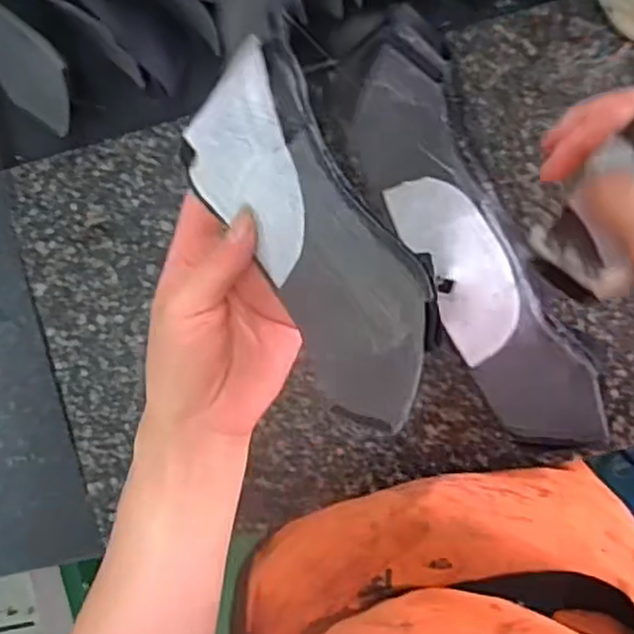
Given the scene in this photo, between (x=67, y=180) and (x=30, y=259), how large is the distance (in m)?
0.075

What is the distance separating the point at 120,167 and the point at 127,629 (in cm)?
36.6

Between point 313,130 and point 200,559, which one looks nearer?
point 313,130

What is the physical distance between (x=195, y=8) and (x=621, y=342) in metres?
0.403

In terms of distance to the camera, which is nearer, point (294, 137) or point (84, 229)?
point (294, 137)

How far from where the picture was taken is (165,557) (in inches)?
13.93

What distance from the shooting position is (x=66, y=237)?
1.937 feet

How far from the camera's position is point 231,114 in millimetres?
334

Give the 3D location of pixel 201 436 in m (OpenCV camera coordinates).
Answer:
(-0.057, 0.058, 0.348)

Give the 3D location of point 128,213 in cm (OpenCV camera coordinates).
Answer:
(-15.7, -8.6, 58.5)

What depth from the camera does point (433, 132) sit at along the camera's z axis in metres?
0.544

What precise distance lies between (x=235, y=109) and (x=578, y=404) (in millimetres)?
358

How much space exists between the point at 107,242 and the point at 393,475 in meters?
0.303

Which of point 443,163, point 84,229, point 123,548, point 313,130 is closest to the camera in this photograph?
point 313,130

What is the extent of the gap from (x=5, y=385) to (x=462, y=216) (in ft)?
1.333

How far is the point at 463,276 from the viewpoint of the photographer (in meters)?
0.522

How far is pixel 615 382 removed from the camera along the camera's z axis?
57.2 centimetres

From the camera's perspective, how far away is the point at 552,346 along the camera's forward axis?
0.558 m

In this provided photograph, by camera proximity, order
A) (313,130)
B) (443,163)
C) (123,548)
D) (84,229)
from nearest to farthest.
(313,130) → (123,548) → (443,163) → (84,229)

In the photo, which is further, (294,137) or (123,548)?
(123,548)

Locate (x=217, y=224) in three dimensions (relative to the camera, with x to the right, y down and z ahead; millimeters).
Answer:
(-51, -47, 358)

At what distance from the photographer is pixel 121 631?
1.148 ft

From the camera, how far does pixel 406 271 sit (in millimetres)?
289
